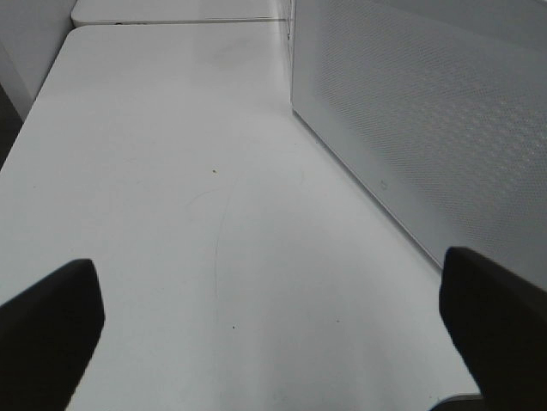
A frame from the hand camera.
<question>depth of the surface at (28, 343)</question>
<answer>Roughly 8.9cm</answer>
<question>depth of the surface at (376, 331)</question>
<answer>Roughly 37.3cm</answer>
<question>depth of the surface at (344, 312)</question>
<answer>Roughly 38.4cm</answer>
<question>depth of the surface at (88, 233)</question>
<answer>Roughly 44.1cm</answer>
<question>depth of the surface at (122, 138)</question>
<answer>Roughly 52.9cm</answer>
